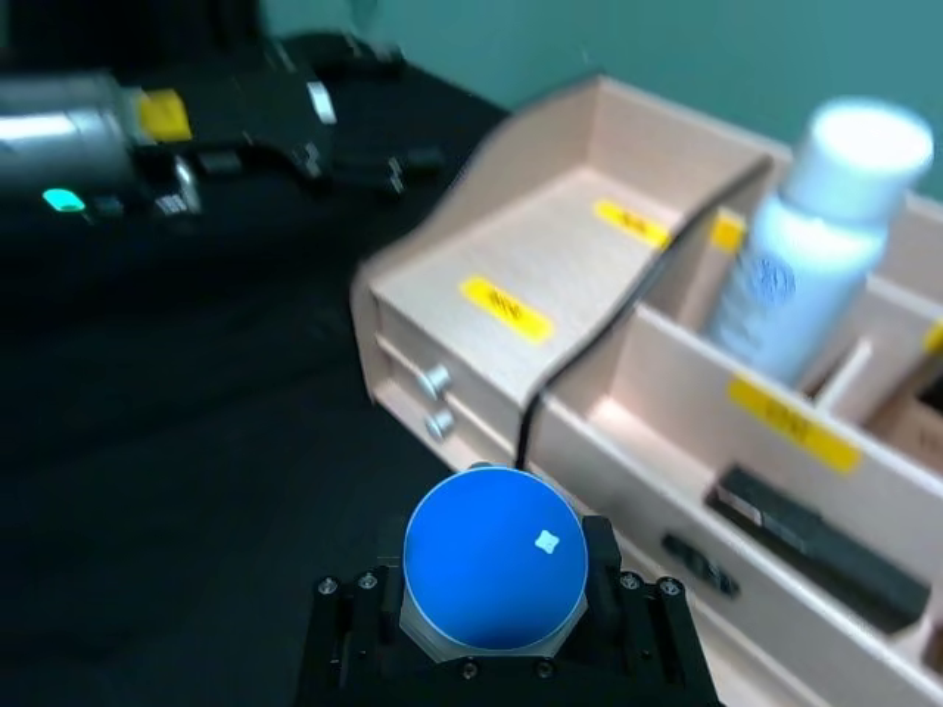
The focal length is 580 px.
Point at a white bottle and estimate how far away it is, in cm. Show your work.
Position in the image: (817, 239)
Endpoints: (764, 200), (874, 266)
Apparent size = √((874 - 764)² + (266 - 200)²) = 128 px
Real size ≈ 4.1 cm
Distance from the camera = focal length · real size / apparent size = 580 · 4.1 / 128 = 18.6 cm
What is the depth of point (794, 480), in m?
0.227
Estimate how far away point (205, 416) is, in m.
0.329
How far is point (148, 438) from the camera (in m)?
0.318
